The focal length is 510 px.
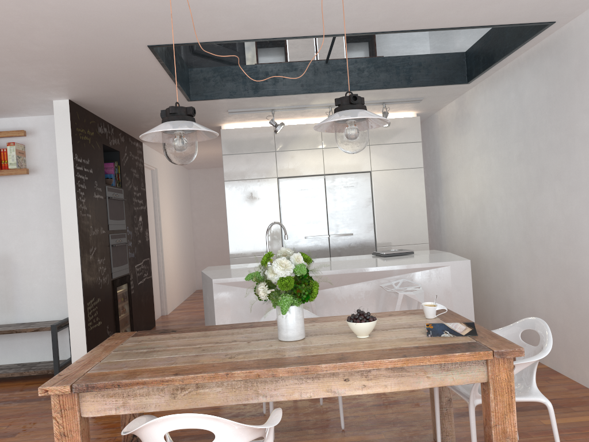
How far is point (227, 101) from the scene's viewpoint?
16.3 ft

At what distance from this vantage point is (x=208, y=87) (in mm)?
4833

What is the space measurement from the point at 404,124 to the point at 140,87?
3213 millimetres

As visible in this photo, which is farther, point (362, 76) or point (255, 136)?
point (255, 136)

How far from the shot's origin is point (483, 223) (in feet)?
16.8

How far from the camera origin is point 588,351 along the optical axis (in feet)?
11.5

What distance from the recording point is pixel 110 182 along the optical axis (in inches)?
216

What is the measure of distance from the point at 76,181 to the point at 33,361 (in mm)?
1911

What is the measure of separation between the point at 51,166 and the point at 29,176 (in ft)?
0.80

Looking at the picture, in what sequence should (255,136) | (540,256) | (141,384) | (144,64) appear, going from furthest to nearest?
1. (255,136)
2. (540,256)
3. (144,64)
4. (141,384)

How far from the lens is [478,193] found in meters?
5.18

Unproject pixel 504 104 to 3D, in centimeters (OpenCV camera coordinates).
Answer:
(184, -102, 449)

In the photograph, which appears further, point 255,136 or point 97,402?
point 255,136

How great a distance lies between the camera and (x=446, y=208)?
6182 mm

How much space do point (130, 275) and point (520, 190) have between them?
4.27m

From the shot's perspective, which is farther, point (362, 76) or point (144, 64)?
point (362, 76)

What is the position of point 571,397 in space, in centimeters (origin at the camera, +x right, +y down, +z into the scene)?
(183, 117, 338)

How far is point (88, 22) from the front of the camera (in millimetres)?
2892

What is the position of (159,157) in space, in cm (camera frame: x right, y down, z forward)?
(-211, -100, 799)

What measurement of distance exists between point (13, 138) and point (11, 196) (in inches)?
22.3

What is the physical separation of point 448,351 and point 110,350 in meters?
1.58

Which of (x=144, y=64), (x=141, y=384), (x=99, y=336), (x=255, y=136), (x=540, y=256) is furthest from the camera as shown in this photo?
(x=255, y=136)

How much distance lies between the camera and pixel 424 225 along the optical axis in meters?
6.14
